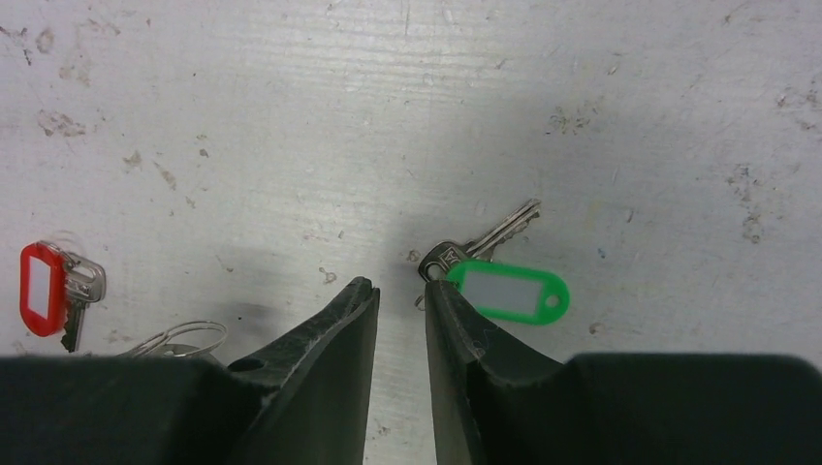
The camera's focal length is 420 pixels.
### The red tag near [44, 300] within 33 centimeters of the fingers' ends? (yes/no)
yes

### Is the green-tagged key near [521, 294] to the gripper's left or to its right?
right

